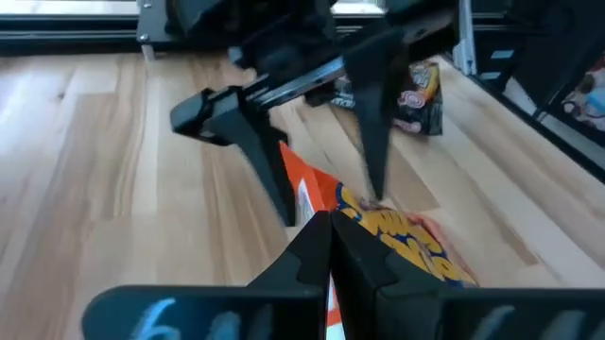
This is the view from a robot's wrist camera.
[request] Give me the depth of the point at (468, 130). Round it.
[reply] 34 centimeters
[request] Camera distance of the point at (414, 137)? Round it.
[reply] 32 centimeters
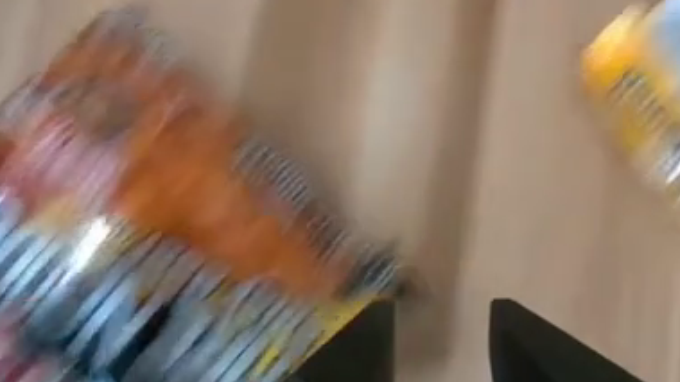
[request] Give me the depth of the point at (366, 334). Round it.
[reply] 9 centimeters
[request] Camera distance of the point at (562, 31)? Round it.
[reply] 22 centimeters
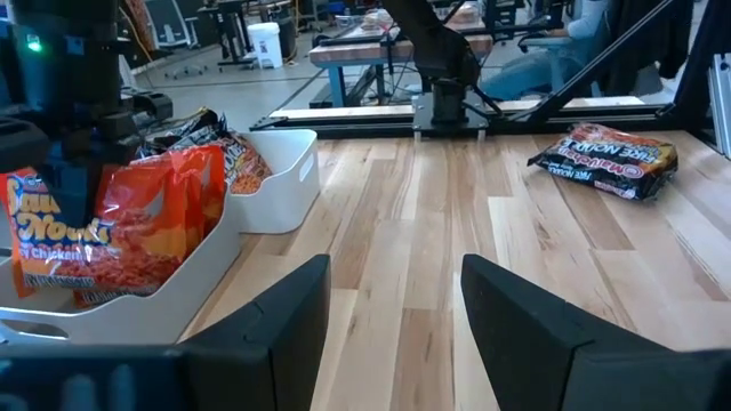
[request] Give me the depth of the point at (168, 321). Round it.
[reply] 31 centimeters
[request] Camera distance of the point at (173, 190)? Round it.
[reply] 32 centimeters
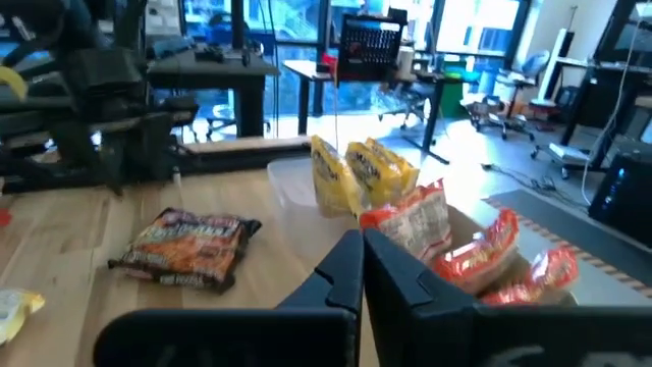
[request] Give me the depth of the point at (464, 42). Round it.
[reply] 458 centimeters
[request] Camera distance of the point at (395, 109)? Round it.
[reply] 424 centimeters
